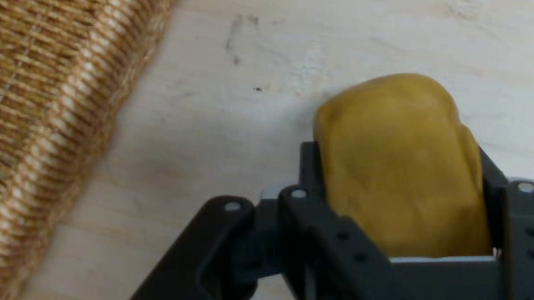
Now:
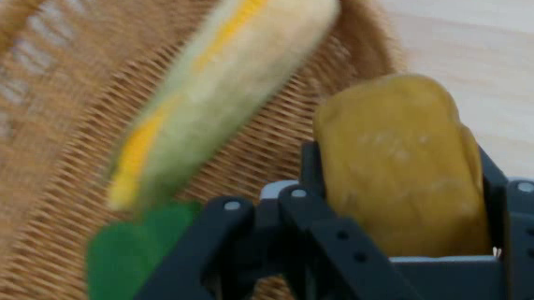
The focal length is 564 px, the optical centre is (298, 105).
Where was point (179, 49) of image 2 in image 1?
out of view
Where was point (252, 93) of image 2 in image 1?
out of view
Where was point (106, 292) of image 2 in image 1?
out of view
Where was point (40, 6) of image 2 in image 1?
out of view
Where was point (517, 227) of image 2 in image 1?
on the gripper
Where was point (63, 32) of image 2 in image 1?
out of view
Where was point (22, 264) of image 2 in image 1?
out of view
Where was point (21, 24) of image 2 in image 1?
out of view
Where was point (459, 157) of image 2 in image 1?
moved
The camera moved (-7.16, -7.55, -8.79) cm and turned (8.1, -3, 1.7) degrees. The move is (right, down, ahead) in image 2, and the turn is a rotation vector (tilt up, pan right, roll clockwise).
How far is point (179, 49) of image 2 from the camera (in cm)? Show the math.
In image 1: out of view, so can't triangulate
Depth ≈ 38.7 cm
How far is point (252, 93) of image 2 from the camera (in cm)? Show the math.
In image 1: out of view, so can't triangulate
Depth ≈ 30.5 cm
